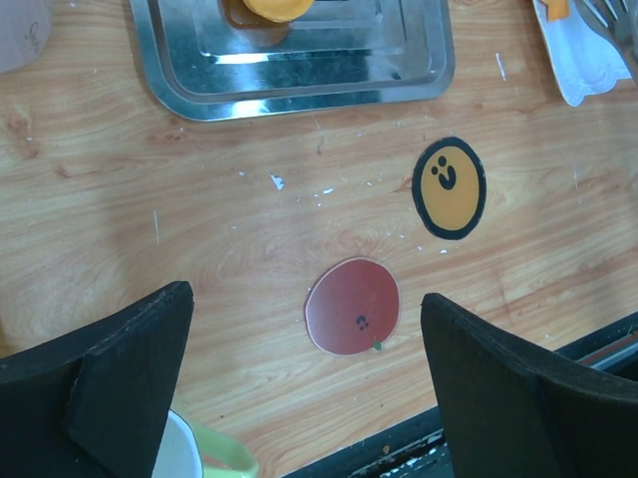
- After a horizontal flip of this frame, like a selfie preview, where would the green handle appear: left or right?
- Right
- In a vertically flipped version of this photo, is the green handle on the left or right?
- Left
